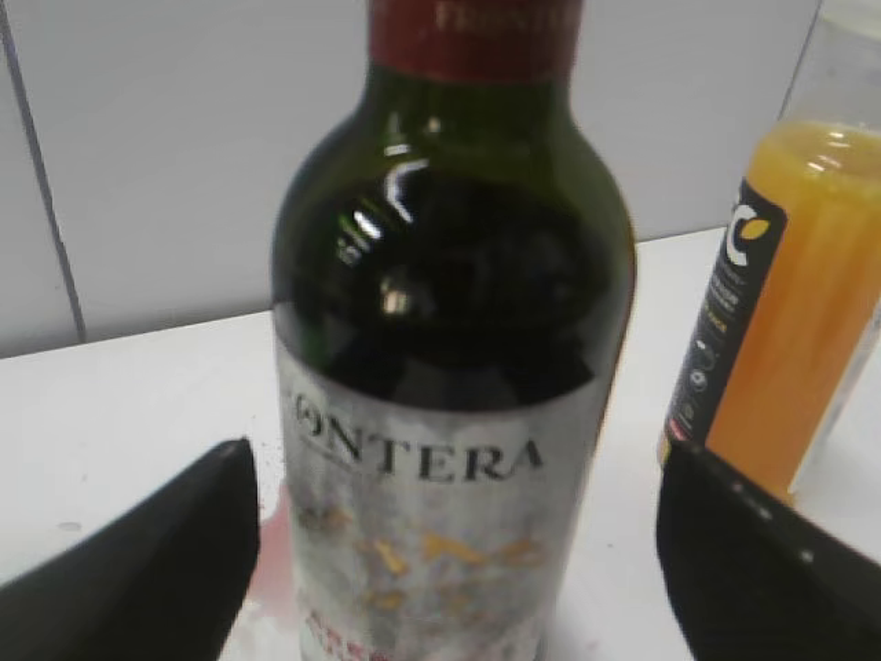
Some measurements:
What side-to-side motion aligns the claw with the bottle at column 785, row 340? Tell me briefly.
Close to 10.2 centimeters to the right.
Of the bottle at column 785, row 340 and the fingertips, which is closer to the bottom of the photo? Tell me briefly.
The fingertips are nearer the bottom of the photo than the bottle at column 785, row 340.
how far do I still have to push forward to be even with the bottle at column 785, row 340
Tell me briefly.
Approx. 9.3 centimeters.
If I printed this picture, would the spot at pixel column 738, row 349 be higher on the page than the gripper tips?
Yes.
